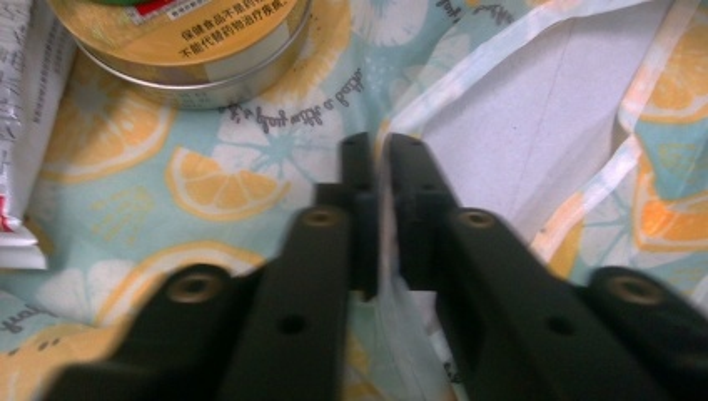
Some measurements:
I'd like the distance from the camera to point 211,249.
Roughly 10.2 cm from the viewpoint.
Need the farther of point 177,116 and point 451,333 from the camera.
Probably point 177,116.
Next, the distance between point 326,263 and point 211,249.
Somewhere around 5.4 cm.
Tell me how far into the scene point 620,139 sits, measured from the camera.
It's roughly 11.1 cm from the lens.
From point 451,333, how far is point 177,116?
About 9.8 cm apart.
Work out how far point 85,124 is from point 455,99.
Estimated: 10.9 cm.
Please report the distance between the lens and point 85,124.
10.7 cm.
